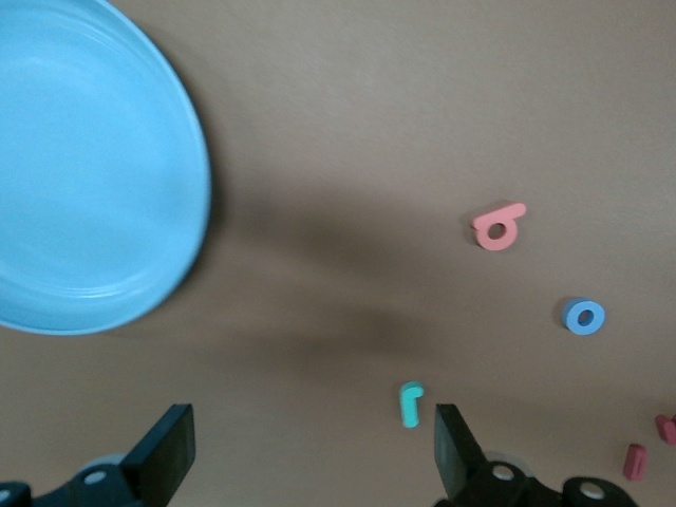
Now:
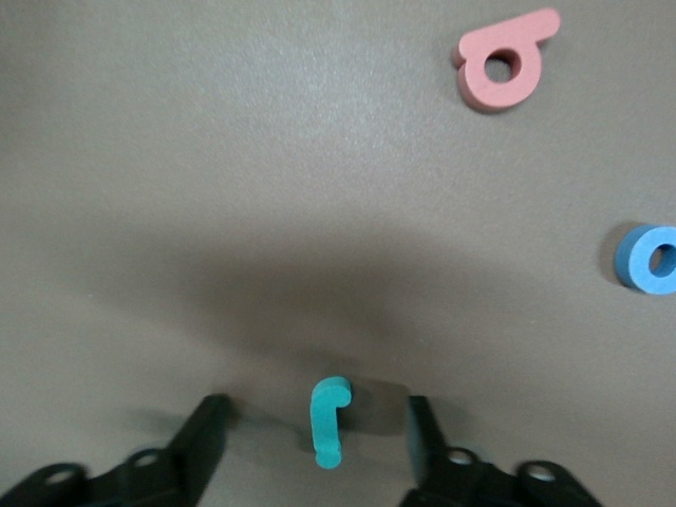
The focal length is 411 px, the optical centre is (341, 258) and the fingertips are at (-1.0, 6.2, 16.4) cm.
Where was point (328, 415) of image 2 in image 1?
[410, 401]
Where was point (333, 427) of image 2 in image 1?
[413, 407]
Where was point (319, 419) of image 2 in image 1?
[405, 403]
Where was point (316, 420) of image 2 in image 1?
[403, 404]
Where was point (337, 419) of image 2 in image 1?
[415, 403]
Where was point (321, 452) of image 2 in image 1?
[406, 419]
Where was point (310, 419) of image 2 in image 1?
[400, 402]
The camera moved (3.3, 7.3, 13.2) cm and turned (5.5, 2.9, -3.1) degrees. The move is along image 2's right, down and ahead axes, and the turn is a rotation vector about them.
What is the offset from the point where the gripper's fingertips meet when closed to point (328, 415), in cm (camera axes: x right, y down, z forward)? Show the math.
In image 1: (410, 401)
Lens distortion: small
Corrected for the turn = (410, 401) rotated by (-5.5, -2.9, 3.1) degrees = (382, 449)
Disparity in x = 382 - 328 = 54 px
Pixels from centre = 382 - 341 = 41 px
Depth = (focal length * move right - pixels from centre * move ahead) / disparity = (411 * 3.3 - 41 * 13.2) / 54 = (1356.3 - 541.2) / 54 = 815.1 / 54 = 15.1 cm
Right of the camera = (x - centre x) * depth / focal length = (328 - 341) * 15.1 / 411 = -0.5 cm
Down from the camera = (y - centre y) * depth / focal length = (415 - 258) * 15.1 / 411 = 5.8 cm
Offset = (right, down, depth) - fingertips = (-0.5, 5.8, 15.1) - (-1.0, 6.2, 16.4) = (0.5, -0.4, -1.3) cm
Would closing now pinch that exact spot? yes
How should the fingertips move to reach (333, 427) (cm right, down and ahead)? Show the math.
In image 1: (413, 407)
Lens distortion: small
Corrected for the turn = (413, 407) rotated by (-5.5, -2.9, 3.1) degrees = (385, 455)
Disparity in x = 385 - 333 = 52 px
Pixels from centre = 385 - 341 = 44 px
Depth = (focal length * move right - pixels from centre * move ahead) / disparity = (411 * 3.3 - 44 * 13.2) / 52 = (1356.3 - 580.8) / 52 = 775.5 / 52 = 14.9 cm
Right of the camera = (x - centre x) * depth / focal length = (333 - 341) * 14.9 / 411 = -0.3 cm
Down from the camera = (y - centre y) * depth / focal length = (427 - 258) * 14.9 / 411 = 6.1 cm
Offset = (right, down, depth) - fingertips = (-0.3, 6.1, 14.9) - (-1.0, 6.2, 16.4) = (0.7, -0.1, -1.5) cm
Would closing now pinch that exact spot? yes
